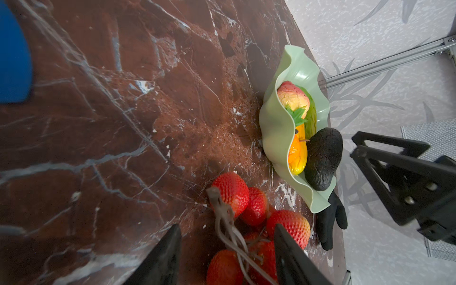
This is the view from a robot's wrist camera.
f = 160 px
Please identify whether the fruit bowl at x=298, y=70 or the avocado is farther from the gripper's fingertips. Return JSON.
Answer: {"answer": "fruit bowl"}
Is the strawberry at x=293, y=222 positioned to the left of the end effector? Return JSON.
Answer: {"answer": false}
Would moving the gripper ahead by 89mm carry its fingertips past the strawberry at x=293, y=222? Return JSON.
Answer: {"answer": true}
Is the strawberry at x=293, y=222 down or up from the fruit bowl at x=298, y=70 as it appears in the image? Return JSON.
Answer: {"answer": "down"}
